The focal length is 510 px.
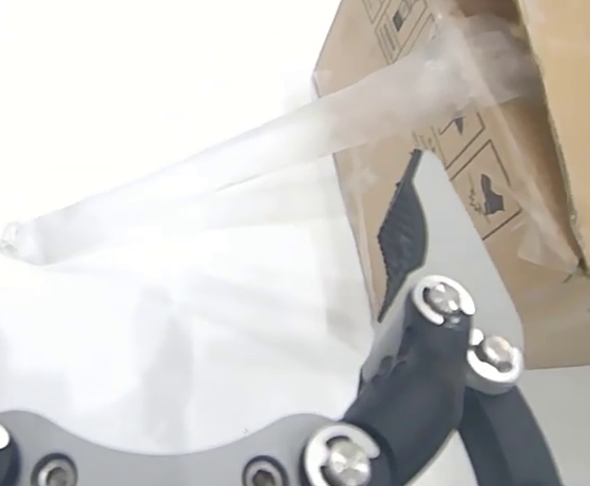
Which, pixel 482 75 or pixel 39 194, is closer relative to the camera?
pixel 482 75

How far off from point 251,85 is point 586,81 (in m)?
0.242

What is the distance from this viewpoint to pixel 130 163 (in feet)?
1.159

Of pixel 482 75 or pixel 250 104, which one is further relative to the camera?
pixel 250 104

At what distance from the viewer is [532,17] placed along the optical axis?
0.719ft

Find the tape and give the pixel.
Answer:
(230, 171)

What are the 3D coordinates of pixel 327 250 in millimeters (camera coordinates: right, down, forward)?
(21, 4, 365)

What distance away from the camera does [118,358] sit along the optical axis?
300 millimetres

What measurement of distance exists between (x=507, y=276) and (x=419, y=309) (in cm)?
15.3

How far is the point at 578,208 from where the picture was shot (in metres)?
0.205

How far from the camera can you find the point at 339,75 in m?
0.378

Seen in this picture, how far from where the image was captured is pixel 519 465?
8.7 cm

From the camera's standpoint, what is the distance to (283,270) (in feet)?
1.153

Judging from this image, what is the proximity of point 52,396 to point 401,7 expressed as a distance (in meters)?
0.293

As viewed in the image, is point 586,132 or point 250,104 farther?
point 250,104

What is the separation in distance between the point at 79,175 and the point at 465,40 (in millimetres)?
252

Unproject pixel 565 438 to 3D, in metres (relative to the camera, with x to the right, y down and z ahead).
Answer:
(0.150, 0.108, 0.355)

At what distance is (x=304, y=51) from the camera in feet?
1.429
